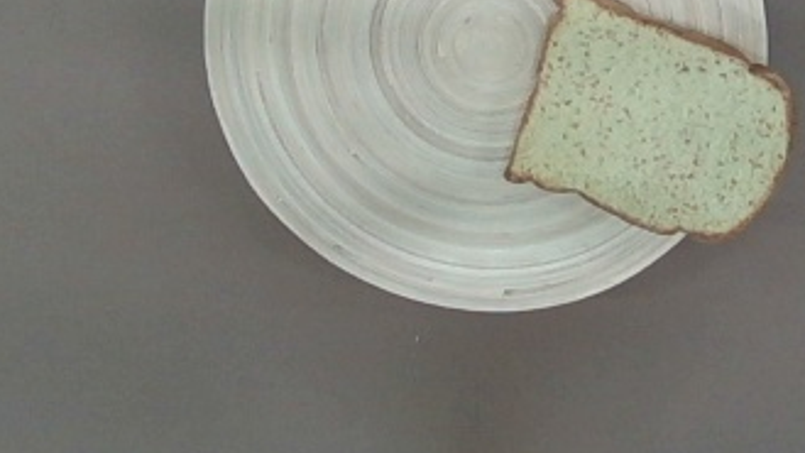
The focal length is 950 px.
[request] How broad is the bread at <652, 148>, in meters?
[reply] 0.139 m
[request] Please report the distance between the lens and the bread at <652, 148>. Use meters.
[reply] 0.511 m
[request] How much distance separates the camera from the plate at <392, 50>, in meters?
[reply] 0.531 m
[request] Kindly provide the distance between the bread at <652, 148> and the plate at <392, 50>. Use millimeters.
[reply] 154 mm
